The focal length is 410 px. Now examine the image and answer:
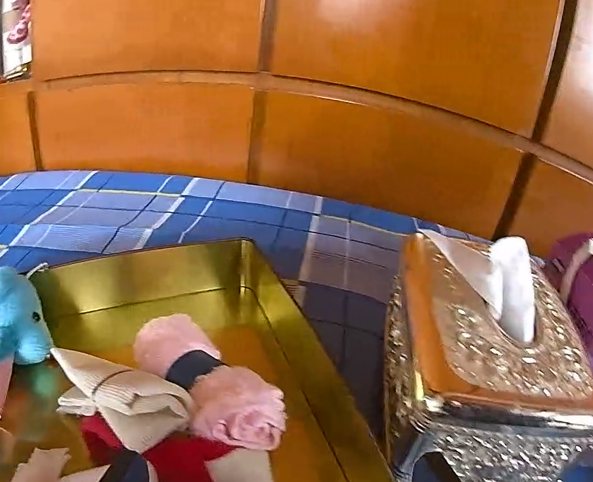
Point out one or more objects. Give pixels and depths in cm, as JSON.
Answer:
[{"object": "beige cloth", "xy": [131, 396], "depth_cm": 17.5}, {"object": "pink rolled towel", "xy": [216, 386], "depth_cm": 20.5}, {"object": "gold tin tray", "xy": [348, 412], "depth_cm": 20.2}, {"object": "blue plush toy", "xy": [9, 323], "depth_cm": 22.3}, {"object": "silver tissue box", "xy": [480, 359], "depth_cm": 17.7}]

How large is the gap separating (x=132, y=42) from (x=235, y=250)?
1.271 feet

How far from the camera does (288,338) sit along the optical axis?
0.279 m

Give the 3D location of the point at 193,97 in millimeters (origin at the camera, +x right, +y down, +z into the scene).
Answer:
(-140, -209, 538)

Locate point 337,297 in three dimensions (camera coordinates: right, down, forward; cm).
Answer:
(3.8, 5.1, 36.5)

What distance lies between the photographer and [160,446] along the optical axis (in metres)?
0.173

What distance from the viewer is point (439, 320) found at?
7.93 inches

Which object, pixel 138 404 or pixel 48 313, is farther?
pixel 48 313

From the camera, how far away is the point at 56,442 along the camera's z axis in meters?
0.201

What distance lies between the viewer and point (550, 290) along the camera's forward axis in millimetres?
237

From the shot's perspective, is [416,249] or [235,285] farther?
[235,285]

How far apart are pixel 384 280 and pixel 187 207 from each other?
0.250 meters

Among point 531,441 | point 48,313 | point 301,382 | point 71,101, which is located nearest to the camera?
point 531,441

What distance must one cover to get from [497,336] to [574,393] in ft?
0.174

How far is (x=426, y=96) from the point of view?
49.7cm

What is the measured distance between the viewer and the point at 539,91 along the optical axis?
46.1cm

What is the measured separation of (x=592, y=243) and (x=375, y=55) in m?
0.348

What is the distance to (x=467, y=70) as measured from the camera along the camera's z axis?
470mm
